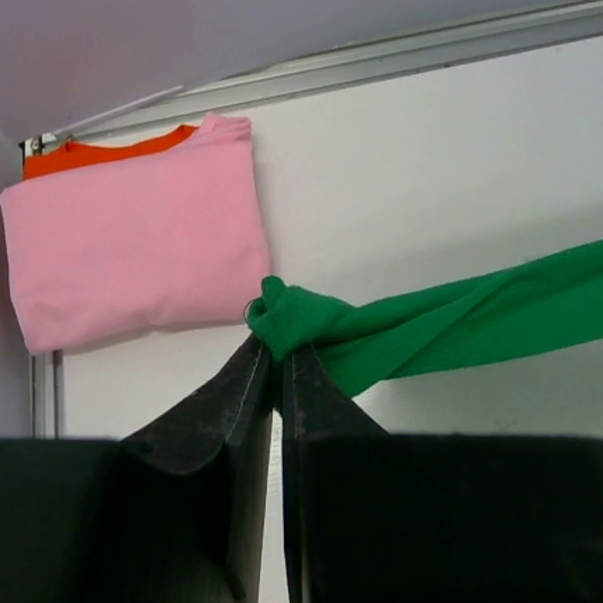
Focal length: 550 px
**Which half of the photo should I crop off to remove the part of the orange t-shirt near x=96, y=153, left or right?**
left

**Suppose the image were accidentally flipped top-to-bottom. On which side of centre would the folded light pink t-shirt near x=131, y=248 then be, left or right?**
left

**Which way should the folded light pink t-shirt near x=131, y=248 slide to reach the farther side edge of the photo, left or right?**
right

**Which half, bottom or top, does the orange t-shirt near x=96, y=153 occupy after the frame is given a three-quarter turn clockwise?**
bottom

